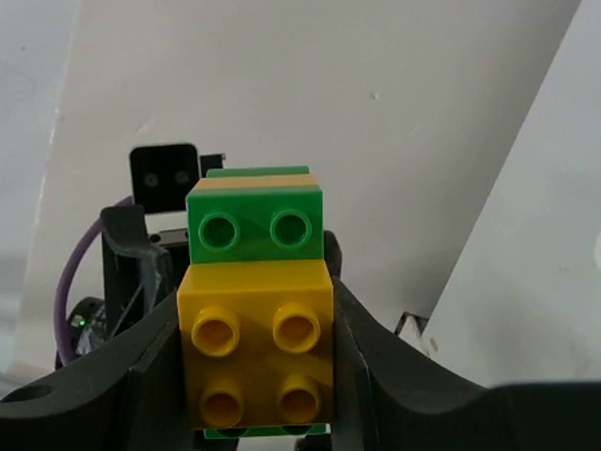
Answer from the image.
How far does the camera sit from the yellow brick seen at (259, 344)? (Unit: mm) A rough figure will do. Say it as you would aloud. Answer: One hundred fourteen millimetres
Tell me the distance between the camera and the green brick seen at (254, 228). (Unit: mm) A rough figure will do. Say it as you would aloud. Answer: One hundred twenty-six millimetres
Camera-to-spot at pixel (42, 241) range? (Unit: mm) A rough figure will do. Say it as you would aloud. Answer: Seven hundred eighteen millimetres
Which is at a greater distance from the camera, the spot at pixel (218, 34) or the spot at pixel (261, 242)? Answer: The spot at pixel (218, 34)
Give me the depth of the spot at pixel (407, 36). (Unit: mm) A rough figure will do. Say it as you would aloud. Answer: Six hundred forty millimetres
